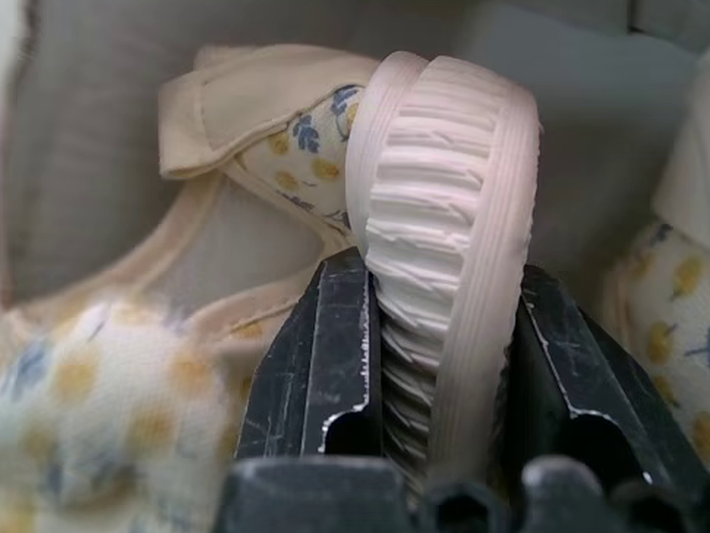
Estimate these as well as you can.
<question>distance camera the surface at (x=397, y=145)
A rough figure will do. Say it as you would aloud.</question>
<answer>seventy-eight millimetres</answer>
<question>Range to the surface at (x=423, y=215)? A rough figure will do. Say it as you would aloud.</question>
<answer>seventy-four millimetres</answer>
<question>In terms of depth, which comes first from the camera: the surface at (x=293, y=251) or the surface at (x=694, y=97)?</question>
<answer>the surface at (x=694, y=97)</answer>
